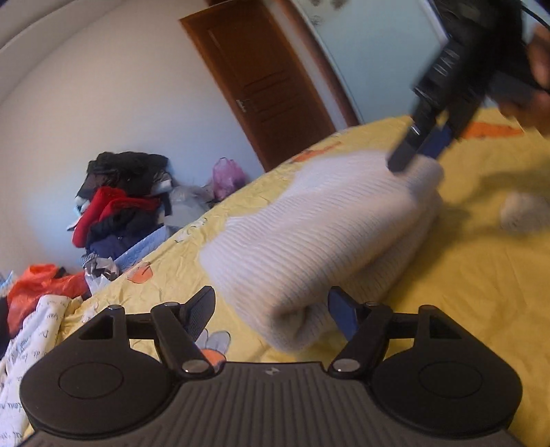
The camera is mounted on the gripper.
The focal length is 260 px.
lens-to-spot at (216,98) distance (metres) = 2.11
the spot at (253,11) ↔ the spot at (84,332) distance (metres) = 2.97
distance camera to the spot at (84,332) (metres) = 0.07
